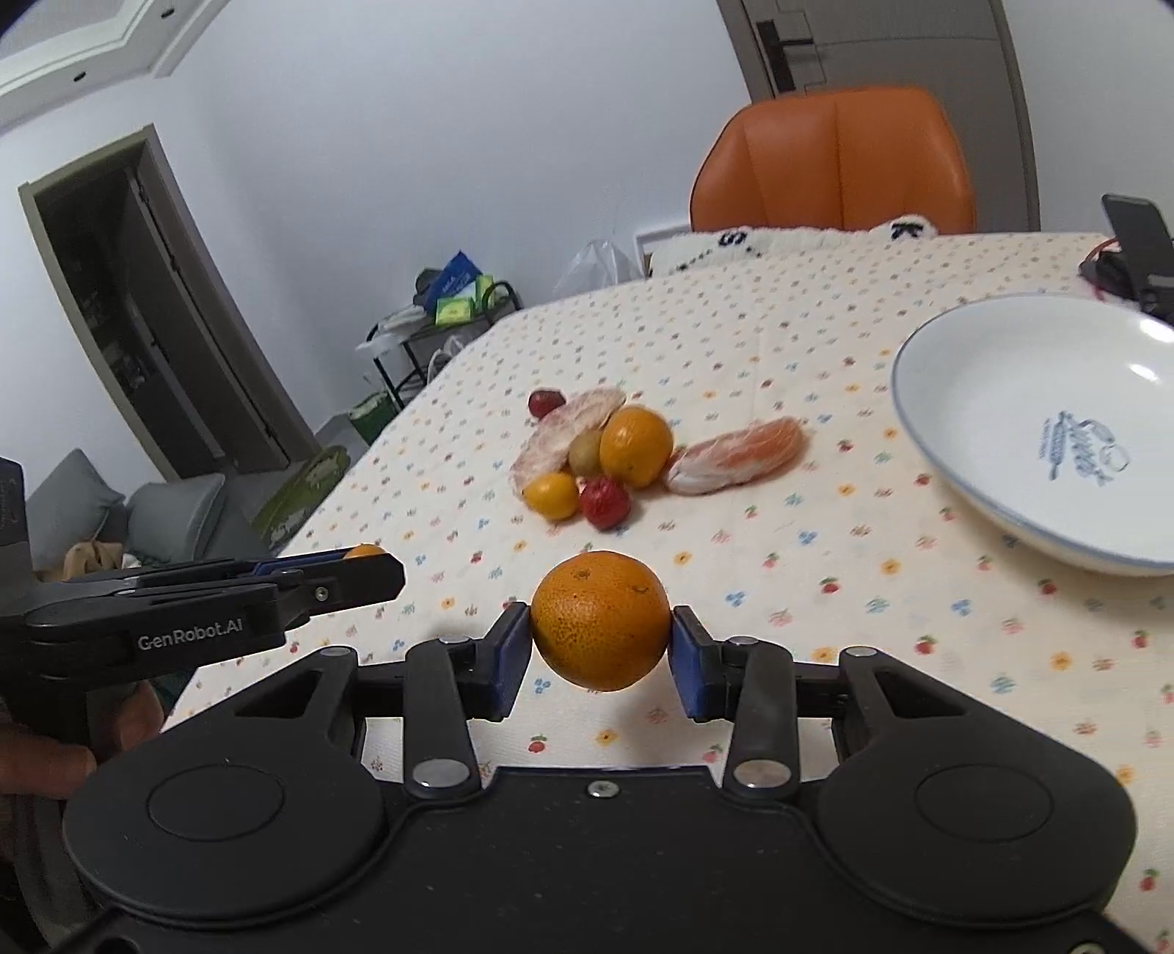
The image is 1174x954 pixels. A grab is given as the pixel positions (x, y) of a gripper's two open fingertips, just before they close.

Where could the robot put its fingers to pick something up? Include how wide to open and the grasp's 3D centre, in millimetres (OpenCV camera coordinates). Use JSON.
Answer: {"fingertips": [[675, 427], [708, 511]], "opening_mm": 74, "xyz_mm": [42, -10, 267]}

